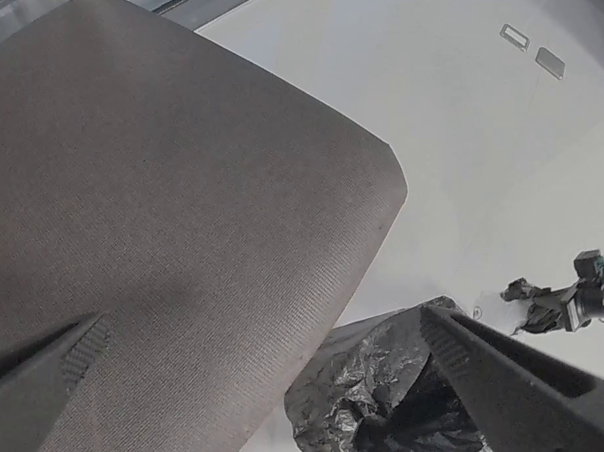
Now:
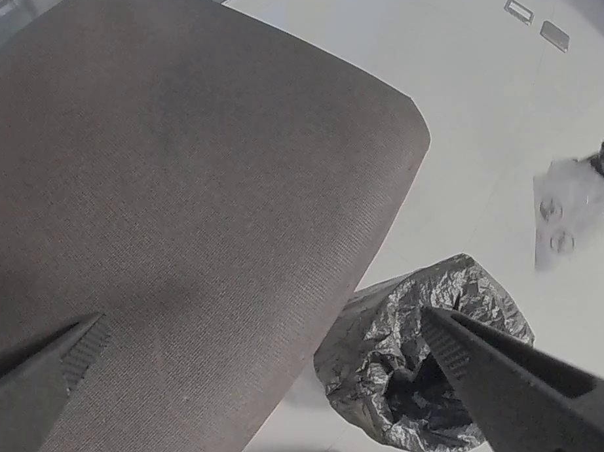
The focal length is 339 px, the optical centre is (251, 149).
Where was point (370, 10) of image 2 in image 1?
[364, 33]
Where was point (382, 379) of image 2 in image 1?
[351, 426]
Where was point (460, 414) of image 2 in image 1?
out of view
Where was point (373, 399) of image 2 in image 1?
[341, 446]
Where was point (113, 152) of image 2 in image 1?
[66, 197]
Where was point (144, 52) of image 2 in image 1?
[109, 85]
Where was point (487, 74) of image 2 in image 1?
[480, 103]
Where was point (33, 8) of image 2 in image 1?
[19, 17]
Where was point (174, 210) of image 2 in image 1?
[123, 267]
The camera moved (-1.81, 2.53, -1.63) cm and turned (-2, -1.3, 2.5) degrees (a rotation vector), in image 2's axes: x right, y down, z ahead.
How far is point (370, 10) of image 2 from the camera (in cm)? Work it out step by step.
Match in image 1: (364, 33)
Lens distortion: too large to triangulate
Depth by eye ≈ 97.0 cm
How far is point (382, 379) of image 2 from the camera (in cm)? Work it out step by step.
Match in image 1: (351, 426)
Lens distortion: too large to triangulate
Depth by eye ≈ 30.5 cm
